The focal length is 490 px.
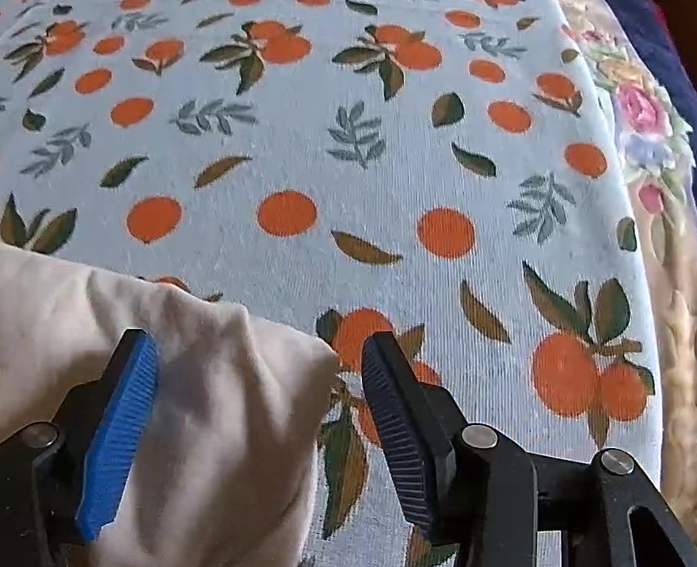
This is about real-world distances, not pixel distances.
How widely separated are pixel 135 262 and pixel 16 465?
0.328 feet

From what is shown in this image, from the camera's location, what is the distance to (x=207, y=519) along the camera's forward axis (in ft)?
0.35

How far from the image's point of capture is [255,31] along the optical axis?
0.23 meters

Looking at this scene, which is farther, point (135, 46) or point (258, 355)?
point (135, 46)

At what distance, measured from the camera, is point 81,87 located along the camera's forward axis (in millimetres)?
201

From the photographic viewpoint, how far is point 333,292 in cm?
15.2

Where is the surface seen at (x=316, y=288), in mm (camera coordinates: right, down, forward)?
(-10, 1, 152)

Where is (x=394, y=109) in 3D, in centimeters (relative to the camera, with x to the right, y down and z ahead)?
(2.1, -7.2, 19.8)

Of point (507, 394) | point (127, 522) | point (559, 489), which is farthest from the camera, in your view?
point (507, 394)

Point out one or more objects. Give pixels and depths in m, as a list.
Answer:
- floral quilt (650,130): 0.593 m

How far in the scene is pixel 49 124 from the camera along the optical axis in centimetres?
18.8

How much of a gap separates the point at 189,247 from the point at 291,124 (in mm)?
68

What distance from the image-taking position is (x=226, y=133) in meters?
0.19

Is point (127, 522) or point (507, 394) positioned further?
point (507, 394)

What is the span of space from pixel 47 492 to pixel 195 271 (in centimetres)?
9.8

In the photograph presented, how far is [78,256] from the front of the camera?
0.504ft

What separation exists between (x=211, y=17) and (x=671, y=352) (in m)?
0.47

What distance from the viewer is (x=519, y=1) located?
0.897ft
